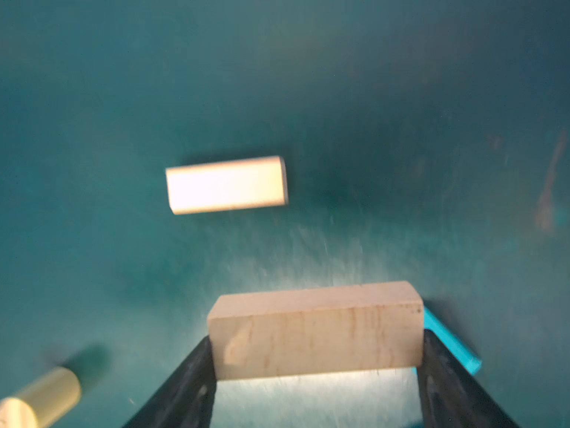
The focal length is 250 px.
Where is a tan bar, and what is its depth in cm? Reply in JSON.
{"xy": [316, 319], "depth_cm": 8.0}
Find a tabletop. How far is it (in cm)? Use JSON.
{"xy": [450, 115], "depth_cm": 15.5}
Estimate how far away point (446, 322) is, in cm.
16.1
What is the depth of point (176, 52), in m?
0.17
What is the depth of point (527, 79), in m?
0.15
